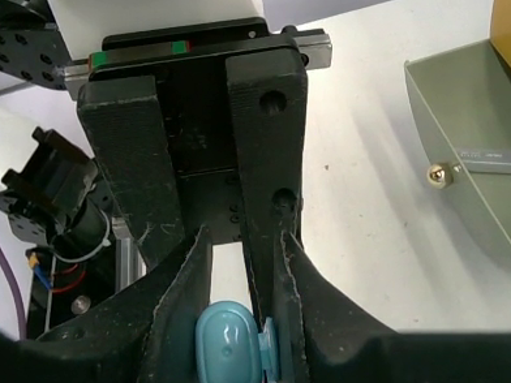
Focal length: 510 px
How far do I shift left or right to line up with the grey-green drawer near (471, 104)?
8.1 in to the right
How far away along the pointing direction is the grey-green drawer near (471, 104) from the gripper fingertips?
~11.5 in
